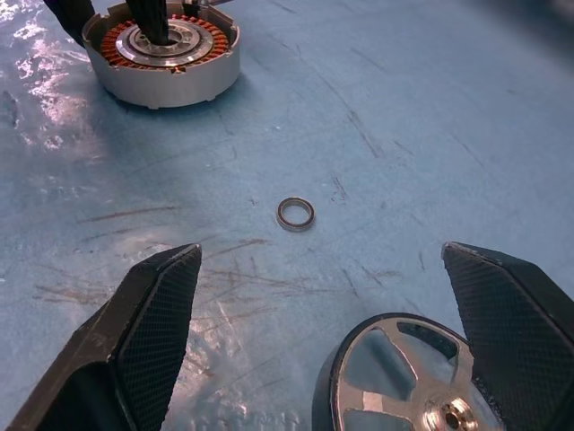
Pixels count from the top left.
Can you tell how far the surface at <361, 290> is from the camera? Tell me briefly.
Close to 0.171 m.

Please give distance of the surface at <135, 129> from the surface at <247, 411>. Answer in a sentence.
I'd say 0.168 m.

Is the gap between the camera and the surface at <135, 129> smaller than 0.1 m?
no

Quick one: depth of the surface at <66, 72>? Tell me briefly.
0.236 m from the camera.

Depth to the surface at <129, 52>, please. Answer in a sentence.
That's 0.216 m.

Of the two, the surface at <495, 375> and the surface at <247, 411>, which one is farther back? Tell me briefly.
Probably the surface at <247, 411>.

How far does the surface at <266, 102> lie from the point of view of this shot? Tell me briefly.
Depth: 0.245 m.

